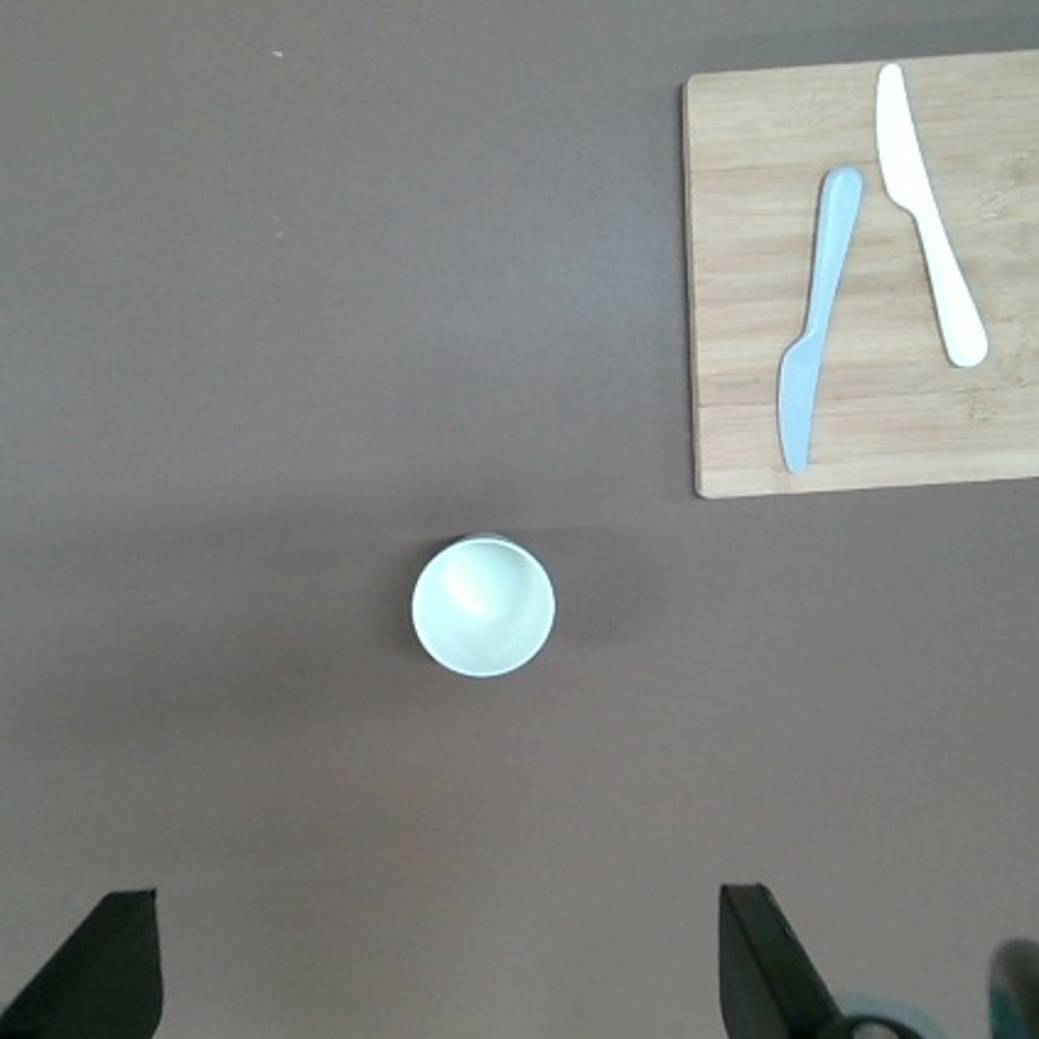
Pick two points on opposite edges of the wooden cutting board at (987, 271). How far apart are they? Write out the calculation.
Actual size ≈ 24.1 cm
Opposite edges: (973, 55), (1002, 476)
Size in pixels = √((1002 − 973)² + (476 − 55)²) = 422 px
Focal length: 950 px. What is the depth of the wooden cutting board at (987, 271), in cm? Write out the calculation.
Distance = focal length × actual size / size in pixels = 950 × 24.1 / 422 = 54.3 cm
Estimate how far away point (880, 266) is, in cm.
55.0
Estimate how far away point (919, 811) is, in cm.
62.3
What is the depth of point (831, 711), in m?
0.611
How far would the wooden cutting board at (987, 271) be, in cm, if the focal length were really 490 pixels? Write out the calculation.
Distance = focal length × actual size / size in pixels = 490 × 24.1 / 422 = 28.0 cm
